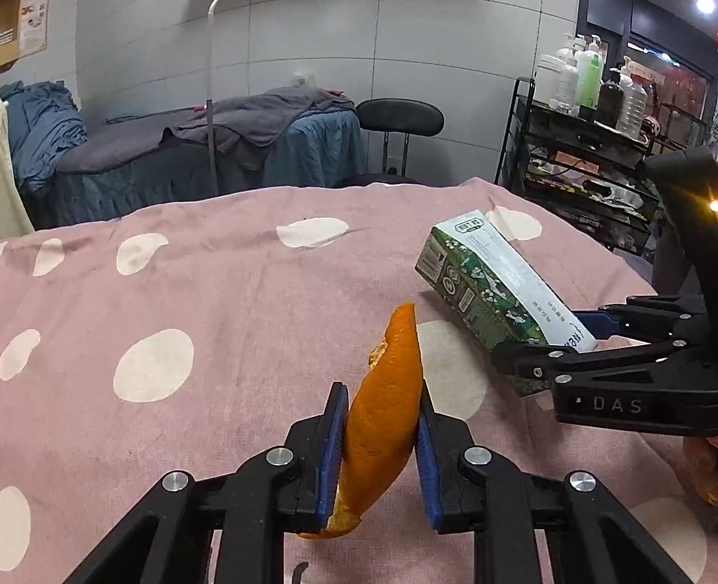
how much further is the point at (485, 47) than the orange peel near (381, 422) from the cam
Approximately 87.3 centimeters.
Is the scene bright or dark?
Fairly bright, indoor lighting
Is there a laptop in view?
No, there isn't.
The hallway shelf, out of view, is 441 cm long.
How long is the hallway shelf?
The hallway shelf is 441 cm long.
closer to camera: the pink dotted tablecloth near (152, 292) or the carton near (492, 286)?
The carton.
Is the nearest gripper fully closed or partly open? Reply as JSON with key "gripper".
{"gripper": "partly open"}
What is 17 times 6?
It's 102
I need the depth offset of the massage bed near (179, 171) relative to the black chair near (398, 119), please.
Approximately -30.4 centimeters.
